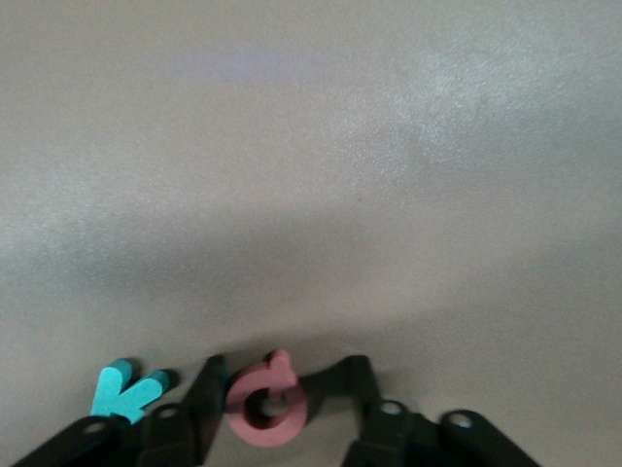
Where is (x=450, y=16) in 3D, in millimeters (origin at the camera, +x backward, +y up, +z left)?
(-137, 80, -50)

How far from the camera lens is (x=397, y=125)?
14.2 cm

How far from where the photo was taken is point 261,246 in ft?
0.49

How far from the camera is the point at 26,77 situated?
14.2cm

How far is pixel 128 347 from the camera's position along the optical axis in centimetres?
15.4

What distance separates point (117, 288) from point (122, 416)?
0.173 feet

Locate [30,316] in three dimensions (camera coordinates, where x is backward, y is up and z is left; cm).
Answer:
(-15.4, -3.4, 11.6)

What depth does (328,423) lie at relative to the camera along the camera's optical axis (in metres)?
0.16

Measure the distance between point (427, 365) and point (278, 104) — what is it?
4.69 inches

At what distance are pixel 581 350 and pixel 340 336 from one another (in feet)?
0.32

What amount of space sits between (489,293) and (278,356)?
87 mm

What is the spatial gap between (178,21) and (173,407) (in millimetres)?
135

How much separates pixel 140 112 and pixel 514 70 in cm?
14.2

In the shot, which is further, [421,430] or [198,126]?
[198,126]

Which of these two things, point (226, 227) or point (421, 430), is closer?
point (421, 430)

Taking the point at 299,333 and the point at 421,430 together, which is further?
the point at 299,333

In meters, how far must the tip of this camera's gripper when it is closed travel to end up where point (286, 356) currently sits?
0.02

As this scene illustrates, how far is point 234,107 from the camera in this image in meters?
0.14

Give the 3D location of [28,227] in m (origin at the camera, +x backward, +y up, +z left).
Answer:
(-0.149, 0.003, 0.114)

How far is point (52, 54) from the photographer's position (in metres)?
0.14

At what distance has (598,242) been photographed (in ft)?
0.48

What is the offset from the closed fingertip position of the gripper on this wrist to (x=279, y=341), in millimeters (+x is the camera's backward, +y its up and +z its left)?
(11, 17, 3)

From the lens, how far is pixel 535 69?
13.9cm

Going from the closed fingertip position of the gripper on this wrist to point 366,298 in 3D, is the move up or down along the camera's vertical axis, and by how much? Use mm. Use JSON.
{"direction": "up", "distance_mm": 35}

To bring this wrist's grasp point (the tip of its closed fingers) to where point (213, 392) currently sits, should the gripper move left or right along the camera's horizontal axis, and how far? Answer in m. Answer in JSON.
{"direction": "left", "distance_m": 0.026}
